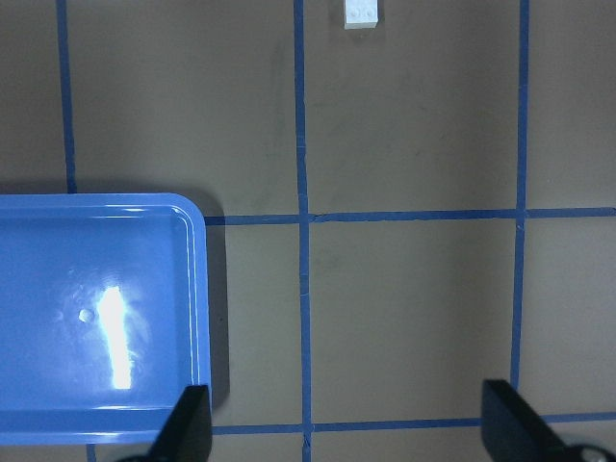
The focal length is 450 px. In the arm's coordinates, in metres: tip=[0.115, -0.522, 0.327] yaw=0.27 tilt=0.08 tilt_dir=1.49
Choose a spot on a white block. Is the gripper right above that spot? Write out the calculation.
White block: pixel (356, 18)
Going straight down, the gripper lands at: (314, 271)
Error right in the picture ≈ 0.047 m
Error up in the picture ≈ 0.257 m
Picture right, in the arm's axes = (cos(yaw), sin(yaw)) = (cos(0.27), sin(0.27)) = (0.964, 0.267)
Picture up, in the arm's axes = (-sin(yaw), cos(yaw)) = (-0.267, 0.964)
Move = error right × picture right + error up × picture up = 0.047 × (0.964, 0.267) + 0.257 × (-0.267, 0.964) = (-0.023, 0.260) m
Goal = tip + move = (0.115, -0.522) + (-0.023, 0.260) = (0.092, -0.262) m
Distance to move = √((-0.023)² + 0.260²) = 0.261 m
Lined up (within 0.02 m)? 0.261 ≥ 0.02, so no
